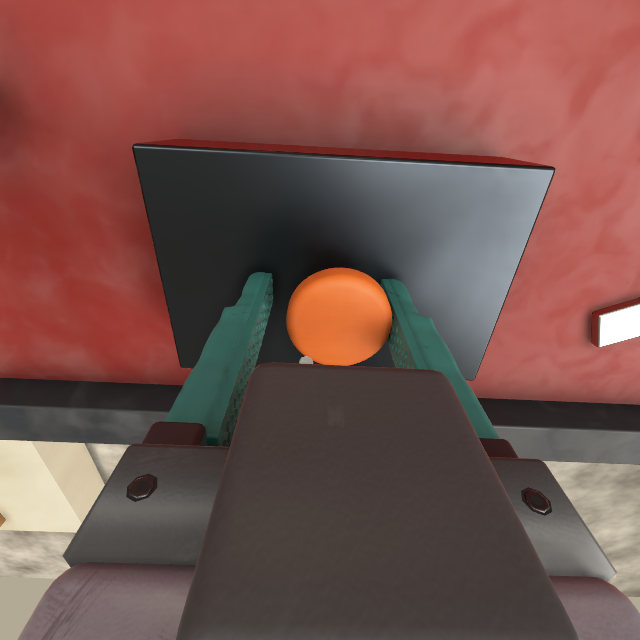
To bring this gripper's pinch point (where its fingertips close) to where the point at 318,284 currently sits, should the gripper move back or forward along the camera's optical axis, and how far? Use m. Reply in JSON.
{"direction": "back", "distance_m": 0.044}

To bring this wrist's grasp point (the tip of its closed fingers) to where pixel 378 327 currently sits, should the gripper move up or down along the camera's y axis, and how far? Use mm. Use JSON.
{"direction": "down", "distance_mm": 18}

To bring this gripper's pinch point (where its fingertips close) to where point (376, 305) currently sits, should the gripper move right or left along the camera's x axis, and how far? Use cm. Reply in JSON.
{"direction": "right", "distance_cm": 1.9}

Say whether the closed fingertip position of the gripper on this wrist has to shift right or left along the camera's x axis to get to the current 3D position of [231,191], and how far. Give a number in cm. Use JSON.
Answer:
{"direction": "left", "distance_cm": 4.2}

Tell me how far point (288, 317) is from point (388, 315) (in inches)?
1.58

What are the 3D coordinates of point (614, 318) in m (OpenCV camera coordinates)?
(0.202, -0.001, 0.224)

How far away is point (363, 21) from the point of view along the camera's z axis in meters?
0.152

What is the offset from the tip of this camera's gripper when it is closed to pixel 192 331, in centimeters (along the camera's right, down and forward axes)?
(-7.4, 2.2, 1.4)

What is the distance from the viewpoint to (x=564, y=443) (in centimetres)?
25.8

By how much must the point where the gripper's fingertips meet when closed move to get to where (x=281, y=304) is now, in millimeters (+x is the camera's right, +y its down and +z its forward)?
(-24, 7, 5)

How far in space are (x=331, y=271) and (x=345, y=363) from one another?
4.1 cm

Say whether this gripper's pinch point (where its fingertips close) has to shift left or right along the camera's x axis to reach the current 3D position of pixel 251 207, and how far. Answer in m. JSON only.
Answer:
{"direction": "left", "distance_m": 0.034}

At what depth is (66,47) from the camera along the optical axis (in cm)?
15.8

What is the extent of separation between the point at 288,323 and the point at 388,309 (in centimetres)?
4.1

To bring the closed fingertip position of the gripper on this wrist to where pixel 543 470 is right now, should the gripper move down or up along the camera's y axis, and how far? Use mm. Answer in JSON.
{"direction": "down", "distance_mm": 44}

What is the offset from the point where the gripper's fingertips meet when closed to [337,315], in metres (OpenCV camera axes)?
(0.004, 0.013, -0.038)

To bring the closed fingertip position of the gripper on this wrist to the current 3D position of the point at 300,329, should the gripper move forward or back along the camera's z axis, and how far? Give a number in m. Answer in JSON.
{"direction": "back", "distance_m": 0.035}

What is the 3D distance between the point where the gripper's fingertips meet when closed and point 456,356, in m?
0.087

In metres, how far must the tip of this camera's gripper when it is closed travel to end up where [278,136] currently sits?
0.088

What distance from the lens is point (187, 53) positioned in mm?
158
